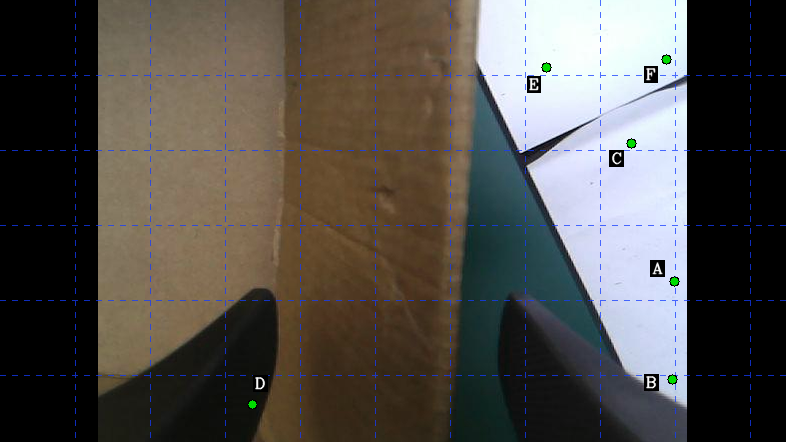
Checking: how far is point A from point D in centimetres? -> It comes to 24.8 cm.
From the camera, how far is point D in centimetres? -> 10.6 cm.
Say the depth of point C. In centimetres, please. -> Roughly 26.8 cm.
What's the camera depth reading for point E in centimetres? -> Depth: 26.3 cm.
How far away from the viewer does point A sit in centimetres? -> It's 27.4 cm away.
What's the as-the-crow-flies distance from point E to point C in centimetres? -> Best guess: 6.1 cm.
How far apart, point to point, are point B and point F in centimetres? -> roughly 17.2 cm
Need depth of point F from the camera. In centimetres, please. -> Point F sits about 25.7 cm away.
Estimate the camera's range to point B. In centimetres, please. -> Close to 27.9 cm.
